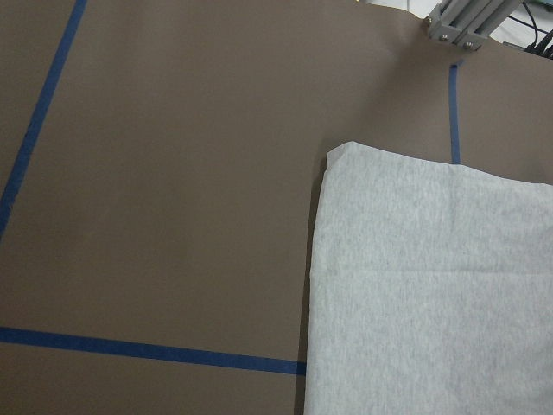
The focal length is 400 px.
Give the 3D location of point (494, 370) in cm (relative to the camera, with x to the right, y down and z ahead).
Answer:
(19.1, 14.1, 35.2)

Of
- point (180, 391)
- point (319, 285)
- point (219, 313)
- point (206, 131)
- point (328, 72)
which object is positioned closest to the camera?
point (180, 391)

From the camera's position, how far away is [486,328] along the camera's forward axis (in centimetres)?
36.2

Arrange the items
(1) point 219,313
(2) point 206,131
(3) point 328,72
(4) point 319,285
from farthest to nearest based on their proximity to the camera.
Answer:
(3) point 328,72 → (2) point 206,131 → (4) point 319,285 → (1) point 219,313

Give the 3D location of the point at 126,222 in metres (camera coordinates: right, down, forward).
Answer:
(-0.120, 0.010, 0.321)

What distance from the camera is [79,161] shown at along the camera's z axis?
32.8 centimetres

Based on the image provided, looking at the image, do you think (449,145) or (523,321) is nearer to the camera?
(523,321)

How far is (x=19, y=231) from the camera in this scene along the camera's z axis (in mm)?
301

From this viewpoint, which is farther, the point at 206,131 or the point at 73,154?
the point at 206,131

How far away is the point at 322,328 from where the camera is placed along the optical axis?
32.8 cm

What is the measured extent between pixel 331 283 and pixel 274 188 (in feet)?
0.316

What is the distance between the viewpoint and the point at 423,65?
1.470 ft

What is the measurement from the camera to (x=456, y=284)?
0.371 meters

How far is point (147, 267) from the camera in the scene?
313mm

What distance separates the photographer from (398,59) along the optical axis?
1.453 feet

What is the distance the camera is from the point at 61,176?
1.051ft

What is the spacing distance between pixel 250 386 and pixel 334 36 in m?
0.354

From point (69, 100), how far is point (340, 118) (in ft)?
0.810

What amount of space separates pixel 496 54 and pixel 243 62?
12.23 inches

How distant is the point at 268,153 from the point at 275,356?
17.6cm

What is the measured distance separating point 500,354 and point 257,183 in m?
0.265

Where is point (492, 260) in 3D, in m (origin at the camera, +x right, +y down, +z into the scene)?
(0.207, 0.049, 0.385)
